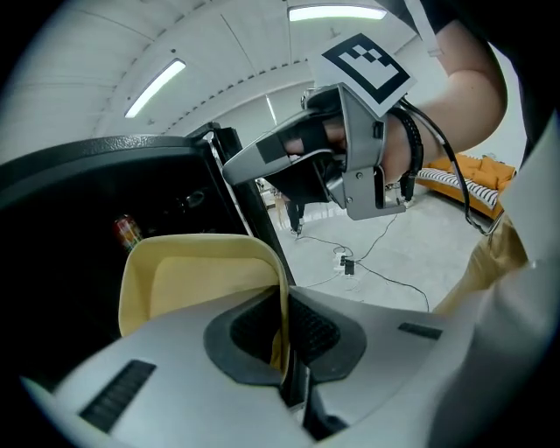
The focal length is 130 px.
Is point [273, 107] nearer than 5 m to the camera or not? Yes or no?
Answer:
Yes
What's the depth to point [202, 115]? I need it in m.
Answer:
2.57 m
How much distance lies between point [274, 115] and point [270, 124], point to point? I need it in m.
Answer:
0.23 m
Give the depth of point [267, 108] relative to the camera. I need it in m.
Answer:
2.58 m
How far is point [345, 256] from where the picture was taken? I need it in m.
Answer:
1.43 m
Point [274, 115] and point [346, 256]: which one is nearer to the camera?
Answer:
Point [346, 256]
